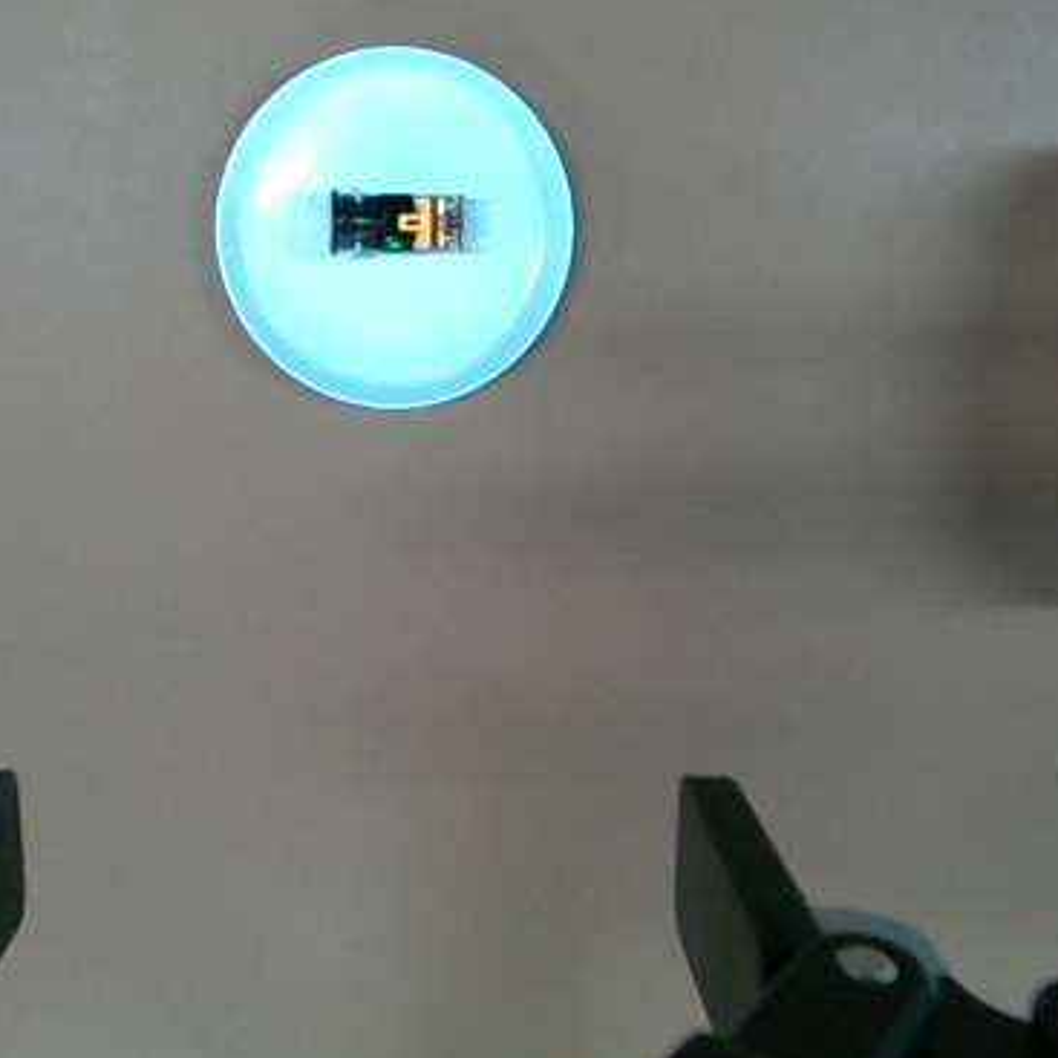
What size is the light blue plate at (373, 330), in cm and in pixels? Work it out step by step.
Real size ≈ 18.6 cm
Edges: (394, 47), (394, 407)
Size in the image = 407 - 47 = 360 px
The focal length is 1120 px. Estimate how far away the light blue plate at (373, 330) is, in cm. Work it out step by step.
Depth = focal length × real size / size in the image = 1120 × 18.6 / 360 = 57.9 cm
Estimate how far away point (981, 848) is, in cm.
65.8
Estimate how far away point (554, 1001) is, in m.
0.67
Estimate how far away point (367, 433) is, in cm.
61.6
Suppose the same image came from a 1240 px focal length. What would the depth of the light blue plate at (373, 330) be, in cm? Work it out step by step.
Depth = focal length × real size / size in the image = 1240 × 18.6 / 360 = 64.1 cm
